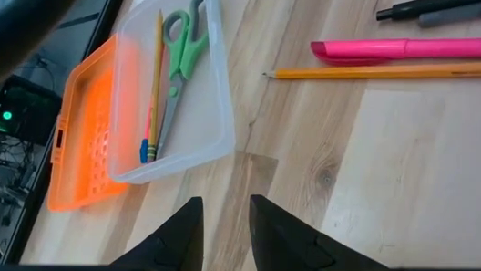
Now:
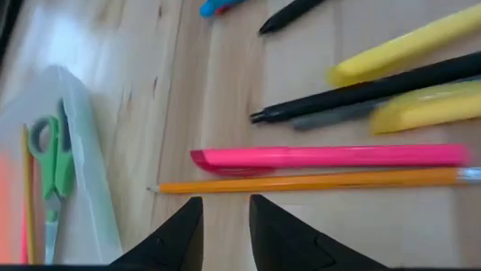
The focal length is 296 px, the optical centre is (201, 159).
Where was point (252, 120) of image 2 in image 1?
[377, 17]
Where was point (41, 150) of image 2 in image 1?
[171, 39]
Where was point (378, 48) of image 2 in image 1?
out of view
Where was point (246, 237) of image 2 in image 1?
[348, 115]
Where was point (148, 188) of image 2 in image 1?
[263, 73]
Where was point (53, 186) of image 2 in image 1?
[178, 69]
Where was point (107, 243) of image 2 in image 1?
[225, 107]
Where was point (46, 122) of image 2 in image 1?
[179, 16]
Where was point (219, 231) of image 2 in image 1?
[323, 109]
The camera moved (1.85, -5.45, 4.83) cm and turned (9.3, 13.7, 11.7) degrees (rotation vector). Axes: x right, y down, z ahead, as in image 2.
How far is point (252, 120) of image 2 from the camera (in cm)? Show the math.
Same point in image 1: (377, 17)
Lens distortion: small
Without the rotation = (377, 17) rotated by (-9.3, -13.7, -11.7) degrees = (262, 61)
Disparity in y = 61 − 120 = -59 px
Pixels from centre = 61 − 159 = -98 px
Depth = (focal length × move down − pixels from centre × move ahead) ÷ disparity = (296 × (-5.45) − (-98) × 4.83) ÷ (-59) = (-1613.2 − (-473.34)) ÷ (-59) = -1139.86 ÷ (-59) = 19.3 cm
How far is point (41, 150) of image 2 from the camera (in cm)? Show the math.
Same point in image 1: (171, 39)
Lens distortion: small
Without the rotation = (171, 39) rotated by (-9.3, -13.7, -11.7) degrees = (80, 102)
Disparity in y = 102 − 150 = -48 px
Pixels from centre = 102 − 159 = -57 px
Depth = (focal length × move down − pixels from centre × move ahead) ÷ disparity = (296 × (-5.45) − (-57) × 4.83) ÷ (-48) = (-1613.2 − (-275.31)) ÷ (-48) = -1337.89 ÷ (-48) = 27.9 cm
